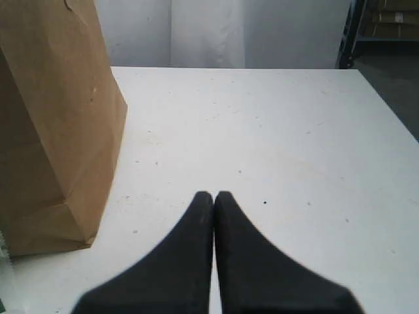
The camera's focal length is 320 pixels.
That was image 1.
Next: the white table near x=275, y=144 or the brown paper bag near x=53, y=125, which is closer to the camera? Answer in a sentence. From the camera's viewpoint, the closer of the white table near x=275, y=144 and the brown paper bag near x=53, y=125 is the brown paper bag.
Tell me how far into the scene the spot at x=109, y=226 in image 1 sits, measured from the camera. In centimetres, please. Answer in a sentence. The camera is separated from the spot at x=109, y=226 in image 1 by 33.2 cm.
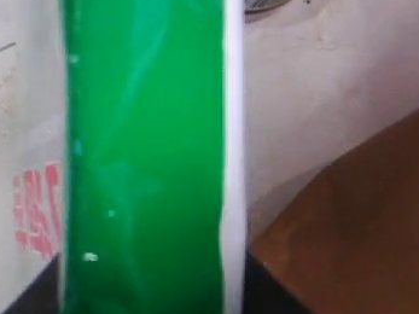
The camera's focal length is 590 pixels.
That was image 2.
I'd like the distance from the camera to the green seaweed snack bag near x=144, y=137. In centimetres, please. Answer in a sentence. The z-distance from the camera to the green seaweed snack bag near x=144, y=137 is 7.9 cm.
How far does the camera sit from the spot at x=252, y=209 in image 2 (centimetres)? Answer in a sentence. Relative to the camera, the spot at x=252, y=209 in image 2 sits at a depth of 23.8 cm.
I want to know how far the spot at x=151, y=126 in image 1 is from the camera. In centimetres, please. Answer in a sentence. The z-distance from the camera to the spot at x=151, y=126 in image 1 is 48.8 cm.
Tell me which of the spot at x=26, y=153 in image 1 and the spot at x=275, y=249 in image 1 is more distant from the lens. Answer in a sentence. Between the spot at x=26, y=153 in image 1 and the spot at x=275, y=249 in image 1, the one lying at greater depth is the spot at x=26, y=153 in image 1.
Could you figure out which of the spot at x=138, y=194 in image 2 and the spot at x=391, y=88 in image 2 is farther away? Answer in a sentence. Between the spot at x=138, y=194 in image 2 and the spot at x=391, y=88 in image 2, the one lying at greater depth is the spot at x=391, y=88 in image 2.
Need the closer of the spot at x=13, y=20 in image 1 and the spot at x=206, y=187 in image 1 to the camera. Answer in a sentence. Of the spot at x=13, y=20 in image 1 and the spot at x=206, y=187 in image 1, the lower depth value goes to the spot at x=13, y=20 in image 1.
